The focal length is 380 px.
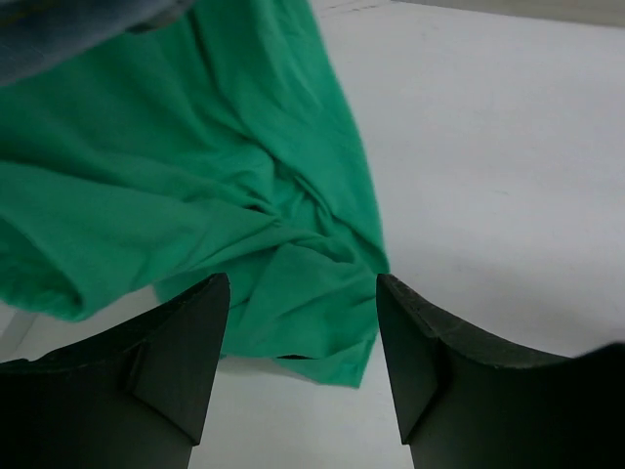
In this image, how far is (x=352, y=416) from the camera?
25.2 cm

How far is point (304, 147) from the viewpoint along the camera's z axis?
1.121 ft

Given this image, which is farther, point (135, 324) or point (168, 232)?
point (168, 232)

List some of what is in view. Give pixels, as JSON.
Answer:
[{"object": "green garment", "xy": [195, 195]}]

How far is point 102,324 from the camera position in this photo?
0.291 meters

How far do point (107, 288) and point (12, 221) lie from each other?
0.040m

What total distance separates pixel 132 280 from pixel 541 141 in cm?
37.4

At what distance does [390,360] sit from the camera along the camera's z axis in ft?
0.402

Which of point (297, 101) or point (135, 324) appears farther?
point (297, 101)

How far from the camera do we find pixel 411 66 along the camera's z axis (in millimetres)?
422

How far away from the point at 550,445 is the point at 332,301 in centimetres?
21.5

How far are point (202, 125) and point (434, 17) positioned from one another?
336 mm

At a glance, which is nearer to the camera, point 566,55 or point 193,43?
point 193,43

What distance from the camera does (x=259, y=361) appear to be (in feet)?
0.894

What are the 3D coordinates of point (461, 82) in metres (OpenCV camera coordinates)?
(0.157, -0.169, 0.406)

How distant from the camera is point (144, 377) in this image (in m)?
0.078

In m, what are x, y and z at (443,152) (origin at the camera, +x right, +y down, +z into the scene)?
(0.121, -0.082, 0.359)

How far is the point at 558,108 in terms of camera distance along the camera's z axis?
38.2cm
